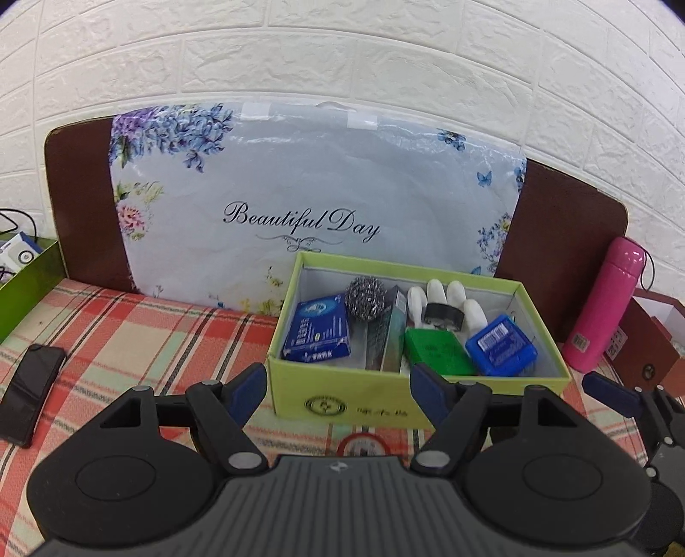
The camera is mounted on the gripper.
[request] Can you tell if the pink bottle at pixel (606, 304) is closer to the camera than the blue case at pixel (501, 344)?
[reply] no
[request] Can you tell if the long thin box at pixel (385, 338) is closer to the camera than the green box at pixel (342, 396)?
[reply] no
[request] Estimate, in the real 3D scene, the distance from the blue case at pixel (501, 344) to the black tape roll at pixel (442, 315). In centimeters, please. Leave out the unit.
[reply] 8.3
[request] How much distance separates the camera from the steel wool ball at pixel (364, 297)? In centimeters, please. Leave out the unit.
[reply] 31.9
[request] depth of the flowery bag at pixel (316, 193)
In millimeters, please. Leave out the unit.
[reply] 325
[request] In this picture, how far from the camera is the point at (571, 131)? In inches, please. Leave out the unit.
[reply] 10.9
